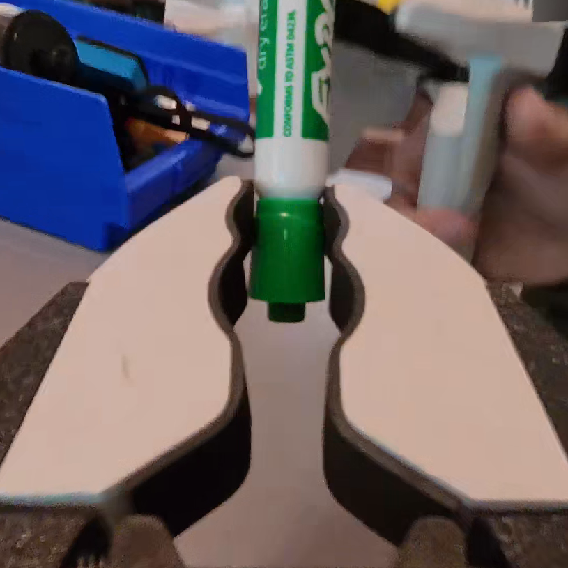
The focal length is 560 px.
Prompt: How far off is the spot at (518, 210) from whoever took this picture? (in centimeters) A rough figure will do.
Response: about 22 cm

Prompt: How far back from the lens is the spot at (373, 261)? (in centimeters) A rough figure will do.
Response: about 10 cm

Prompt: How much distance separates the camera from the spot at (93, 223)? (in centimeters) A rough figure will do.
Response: about 34 cm

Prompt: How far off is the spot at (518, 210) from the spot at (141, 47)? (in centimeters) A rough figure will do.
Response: about 38 cm

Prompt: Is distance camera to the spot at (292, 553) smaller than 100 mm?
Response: no

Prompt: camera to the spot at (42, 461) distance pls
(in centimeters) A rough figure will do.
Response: about 7 cm

